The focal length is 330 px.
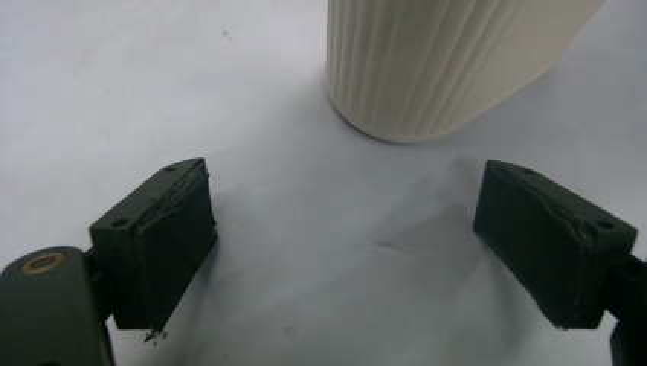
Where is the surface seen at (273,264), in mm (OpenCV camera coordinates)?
(-15, 24, 98)

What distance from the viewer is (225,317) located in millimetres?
92

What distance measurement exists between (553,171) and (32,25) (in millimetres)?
207

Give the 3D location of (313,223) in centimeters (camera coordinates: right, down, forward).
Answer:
(-0.3, 1.2, 10.3)

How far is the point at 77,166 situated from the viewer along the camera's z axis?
0.359ft

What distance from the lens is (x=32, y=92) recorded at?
0.121m

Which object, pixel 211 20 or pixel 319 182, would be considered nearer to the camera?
pixel 319 182

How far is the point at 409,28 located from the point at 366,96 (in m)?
0.028

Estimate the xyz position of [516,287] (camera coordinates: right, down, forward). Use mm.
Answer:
(57, 31, 97)

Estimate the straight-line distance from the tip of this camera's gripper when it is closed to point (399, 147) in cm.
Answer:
2.2

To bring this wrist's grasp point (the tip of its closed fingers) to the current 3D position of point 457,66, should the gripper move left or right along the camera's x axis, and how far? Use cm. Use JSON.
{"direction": "right", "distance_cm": 2.3}

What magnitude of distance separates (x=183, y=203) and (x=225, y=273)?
30mm

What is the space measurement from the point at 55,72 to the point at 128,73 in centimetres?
2.8

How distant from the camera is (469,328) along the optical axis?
92 mm

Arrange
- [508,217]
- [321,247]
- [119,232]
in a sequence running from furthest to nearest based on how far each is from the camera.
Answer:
[321,247] > [508,217] > [119,232]

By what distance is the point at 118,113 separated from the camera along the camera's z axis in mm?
118

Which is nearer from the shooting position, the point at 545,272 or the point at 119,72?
the point at 545,272

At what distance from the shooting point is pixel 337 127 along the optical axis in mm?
118

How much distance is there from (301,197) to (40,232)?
80 mm

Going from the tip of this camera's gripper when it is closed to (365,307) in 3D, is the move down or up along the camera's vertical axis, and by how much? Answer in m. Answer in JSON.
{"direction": "down", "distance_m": 0.033}

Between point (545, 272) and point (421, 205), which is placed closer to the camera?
point (545, 272)

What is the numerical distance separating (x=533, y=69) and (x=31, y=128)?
17.6cm

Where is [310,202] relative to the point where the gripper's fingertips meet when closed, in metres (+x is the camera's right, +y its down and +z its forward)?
(-0.014, 0.004, -0.006)

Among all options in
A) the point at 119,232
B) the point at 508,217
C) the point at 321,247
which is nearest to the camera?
the point at 119,232

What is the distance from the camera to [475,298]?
0.095m

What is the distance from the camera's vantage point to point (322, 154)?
0.113 metres

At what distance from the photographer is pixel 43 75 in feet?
0.408
